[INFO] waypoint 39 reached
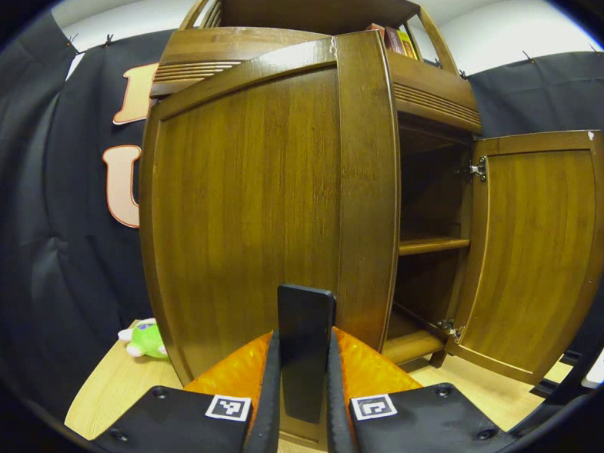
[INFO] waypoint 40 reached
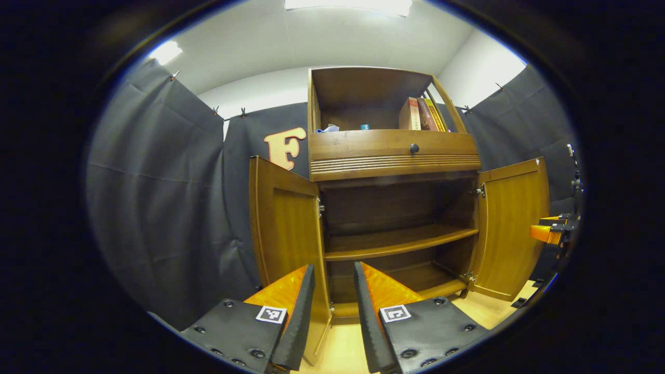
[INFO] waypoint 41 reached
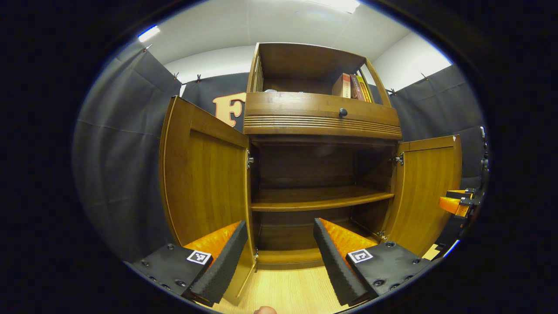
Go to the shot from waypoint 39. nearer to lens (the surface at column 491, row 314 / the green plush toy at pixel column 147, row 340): The surface at column 491, row 314
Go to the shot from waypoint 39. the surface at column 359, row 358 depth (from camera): 10.0 centimeters
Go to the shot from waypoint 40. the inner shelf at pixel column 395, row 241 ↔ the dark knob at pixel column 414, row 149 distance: 35.3 centimeters
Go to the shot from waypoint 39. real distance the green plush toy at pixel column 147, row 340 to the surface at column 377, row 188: 70.4 centimeters
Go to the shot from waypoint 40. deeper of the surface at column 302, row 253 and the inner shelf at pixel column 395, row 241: The inner shelf at pixel column 395, row 241
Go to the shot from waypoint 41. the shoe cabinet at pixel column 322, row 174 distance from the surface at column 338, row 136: 39.5 centimeters
